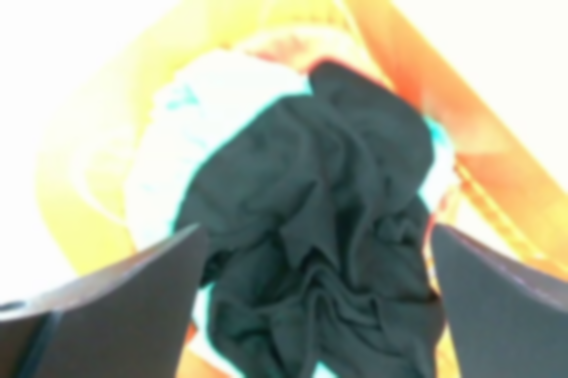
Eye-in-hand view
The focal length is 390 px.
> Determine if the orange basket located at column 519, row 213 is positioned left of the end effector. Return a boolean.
False
